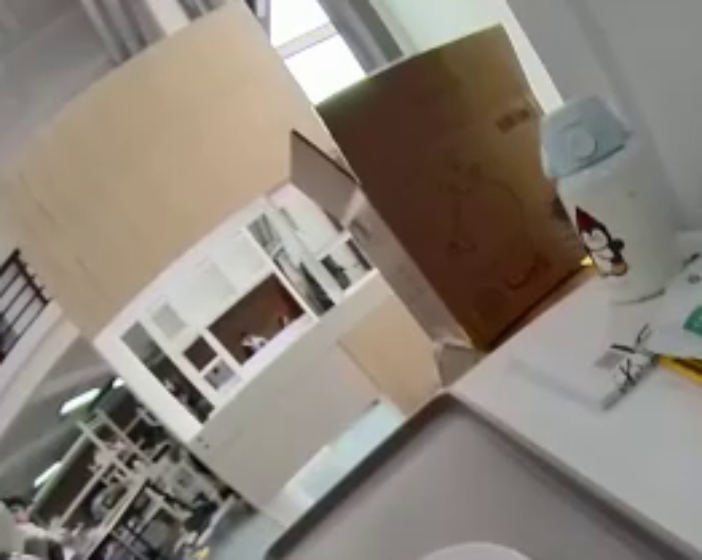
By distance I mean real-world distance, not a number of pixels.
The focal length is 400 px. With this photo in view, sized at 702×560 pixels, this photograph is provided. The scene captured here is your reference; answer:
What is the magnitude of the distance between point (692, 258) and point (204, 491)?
4.424 metres

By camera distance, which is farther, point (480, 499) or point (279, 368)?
point (279, 368)

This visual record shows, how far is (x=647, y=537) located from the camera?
107 millimetres

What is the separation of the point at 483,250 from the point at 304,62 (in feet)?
6.603

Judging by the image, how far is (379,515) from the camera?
29.9 centimetres

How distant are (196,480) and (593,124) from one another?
4.429 metres

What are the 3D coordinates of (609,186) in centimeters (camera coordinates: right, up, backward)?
(19.9, 8.9, -29.4)

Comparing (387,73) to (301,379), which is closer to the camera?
(387,73)

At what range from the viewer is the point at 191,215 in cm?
135.3

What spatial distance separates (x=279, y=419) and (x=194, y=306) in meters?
2.180

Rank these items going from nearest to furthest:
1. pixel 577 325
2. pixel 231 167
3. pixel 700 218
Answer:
pixel 577 325 < pixel 700 218 < pixel 231 167

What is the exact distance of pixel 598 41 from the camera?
1.453 ft

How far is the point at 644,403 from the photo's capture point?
0.668 ft

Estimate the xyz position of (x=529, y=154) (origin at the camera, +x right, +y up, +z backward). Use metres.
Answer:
(0.276, 0.224, -0.650)

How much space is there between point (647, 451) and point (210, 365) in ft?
11.004

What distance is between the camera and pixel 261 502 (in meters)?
1.319

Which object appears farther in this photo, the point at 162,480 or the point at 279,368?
the point at 162,480

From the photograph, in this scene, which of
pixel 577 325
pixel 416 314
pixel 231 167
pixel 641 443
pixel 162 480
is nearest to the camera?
pixel 641 443

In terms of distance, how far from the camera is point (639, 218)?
0.288 m

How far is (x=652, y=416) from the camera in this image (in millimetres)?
188

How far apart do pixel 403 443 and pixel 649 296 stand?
0.897ft

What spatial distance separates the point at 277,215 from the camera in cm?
158.3

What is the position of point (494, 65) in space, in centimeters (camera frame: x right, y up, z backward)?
(20.2, 36.2, -64.3)
